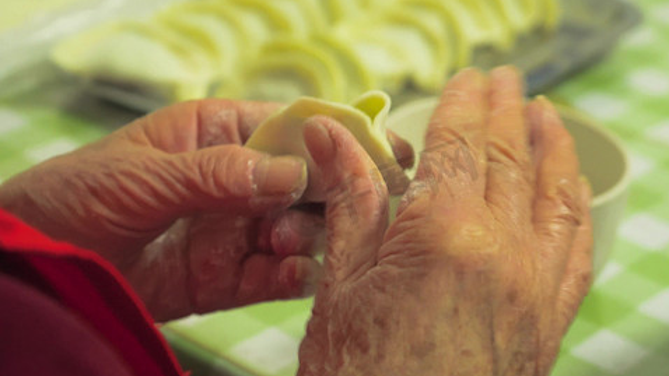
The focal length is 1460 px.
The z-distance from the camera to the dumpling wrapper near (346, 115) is 572mm.
